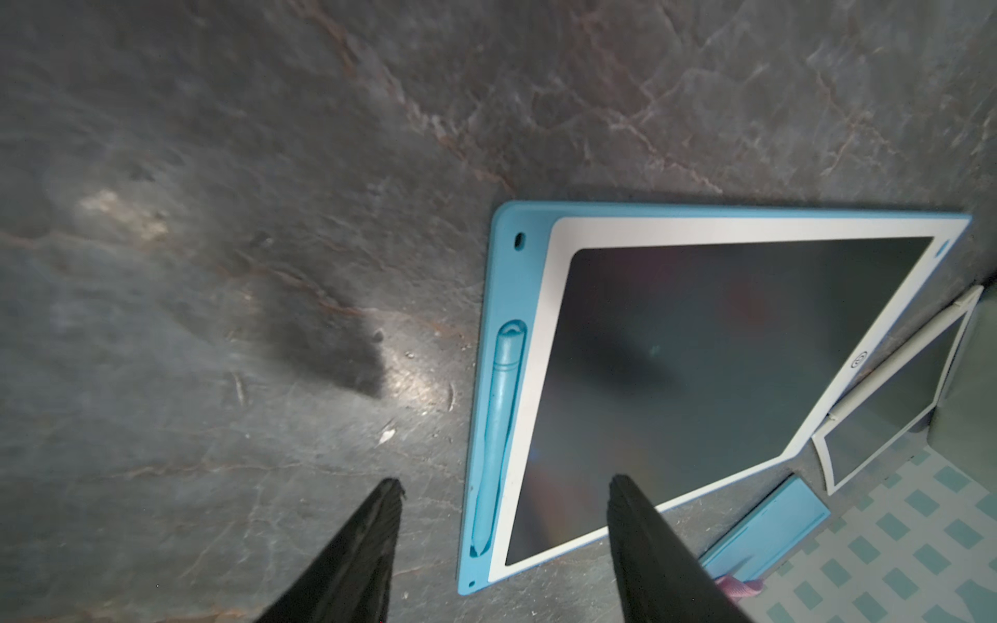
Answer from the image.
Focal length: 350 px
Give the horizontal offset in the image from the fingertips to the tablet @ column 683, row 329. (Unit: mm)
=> right 75mm
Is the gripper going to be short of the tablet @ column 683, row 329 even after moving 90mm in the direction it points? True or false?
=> false
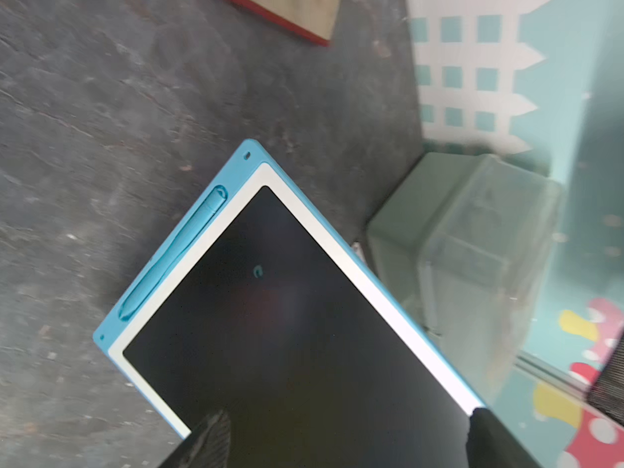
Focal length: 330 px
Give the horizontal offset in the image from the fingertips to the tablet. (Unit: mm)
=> left 59mm
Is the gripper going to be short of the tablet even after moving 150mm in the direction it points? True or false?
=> false
